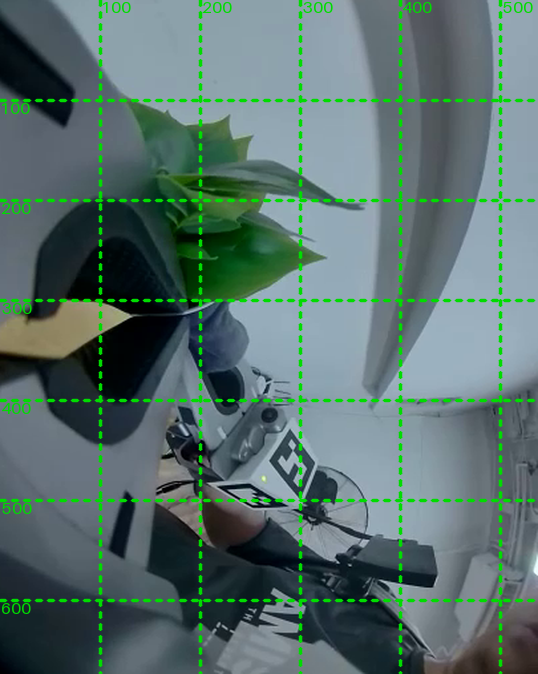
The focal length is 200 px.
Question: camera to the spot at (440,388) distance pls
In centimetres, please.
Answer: 119.2

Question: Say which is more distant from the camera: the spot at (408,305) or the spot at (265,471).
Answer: spot at (408,305)

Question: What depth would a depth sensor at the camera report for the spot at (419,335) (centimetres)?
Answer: 62.3

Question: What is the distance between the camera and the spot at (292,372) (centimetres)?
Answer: 196.3

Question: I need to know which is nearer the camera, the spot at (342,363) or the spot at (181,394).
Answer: spot at (181,394)

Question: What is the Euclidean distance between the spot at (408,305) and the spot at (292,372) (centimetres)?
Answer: 137.3

